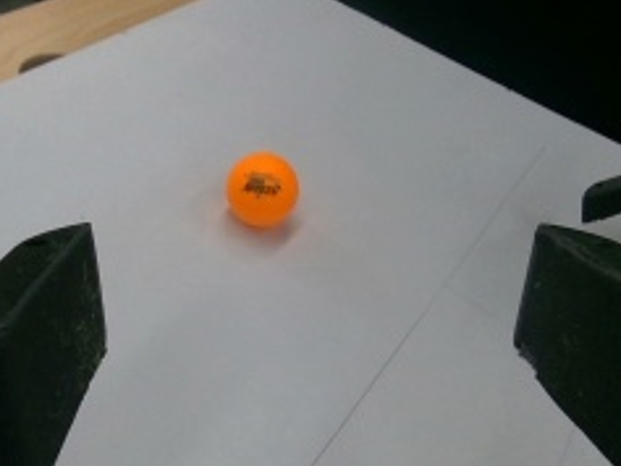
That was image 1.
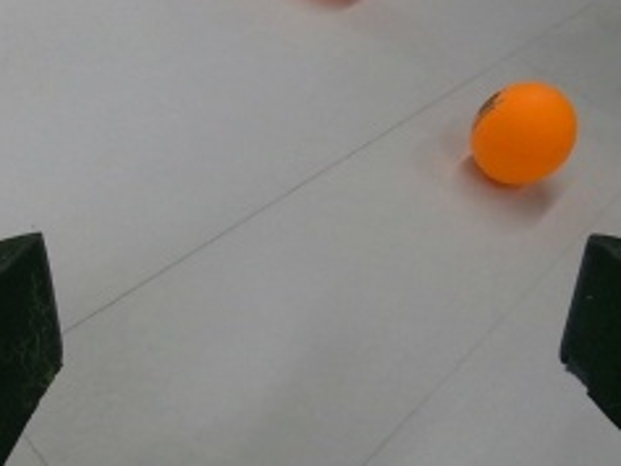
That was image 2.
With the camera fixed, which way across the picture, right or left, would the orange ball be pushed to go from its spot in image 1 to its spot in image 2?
Right.
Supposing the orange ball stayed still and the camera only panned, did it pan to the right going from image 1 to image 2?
No.
